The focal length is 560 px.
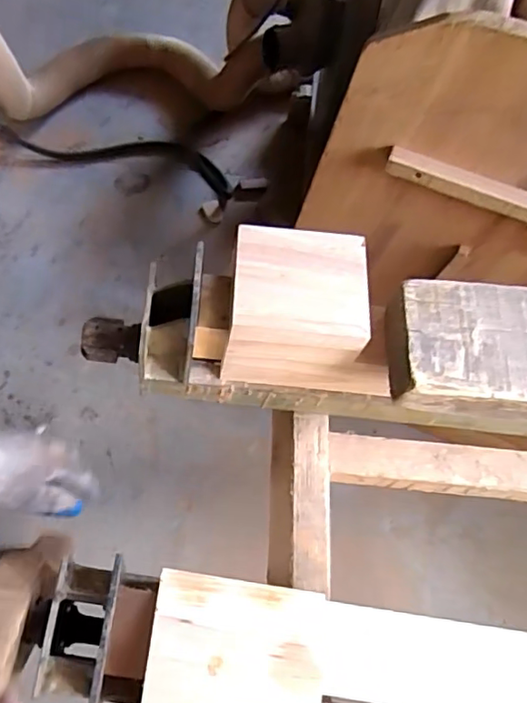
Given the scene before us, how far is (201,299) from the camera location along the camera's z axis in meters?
0.528

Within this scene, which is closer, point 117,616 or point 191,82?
point 117,616

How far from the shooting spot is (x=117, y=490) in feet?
4.250

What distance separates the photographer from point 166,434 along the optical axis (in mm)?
1322

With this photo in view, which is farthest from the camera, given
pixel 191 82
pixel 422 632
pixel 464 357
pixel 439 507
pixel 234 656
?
pixel 191 82

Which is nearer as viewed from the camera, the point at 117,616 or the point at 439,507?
the point at 117,616

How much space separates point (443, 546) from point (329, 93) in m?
1.177

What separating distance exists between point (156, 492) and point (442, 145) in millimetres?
931

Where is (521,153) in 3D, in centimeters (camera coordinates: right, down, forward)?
(29.1, -23.0, 75.8)

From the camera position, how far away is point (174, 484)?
4.316 ft

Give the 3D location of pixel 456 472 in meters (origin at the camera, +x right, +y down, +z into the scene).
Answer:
(0.191, 0.132, 0.626)

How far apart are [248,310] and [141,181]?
4.430ft

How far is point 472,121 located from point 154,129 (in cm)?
132.0

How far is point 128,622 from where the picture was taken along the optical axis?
39.6cm

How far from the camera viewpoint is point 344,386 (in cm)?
58.0

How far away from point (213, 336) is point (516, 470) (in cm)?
35.7

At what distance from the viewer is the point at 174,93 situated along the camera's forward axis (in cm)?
189.4

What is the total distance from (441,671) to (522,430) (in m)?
0.291

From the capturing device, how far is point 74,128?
180.6 cm

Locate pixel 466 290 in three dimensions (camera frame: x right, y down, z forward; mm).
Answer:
(165, -48, 529)

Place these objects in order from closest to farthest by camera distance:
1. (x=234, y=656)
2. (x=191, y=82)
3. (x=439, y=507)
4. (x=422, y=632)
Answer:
(x=234, y=656), (x=422, y=632), (x=439, y=507), (x=191, y=82)

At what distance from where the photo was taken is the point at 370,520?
1.315 meters

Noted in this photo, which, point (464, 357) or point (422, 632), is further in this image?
point (464, 357)
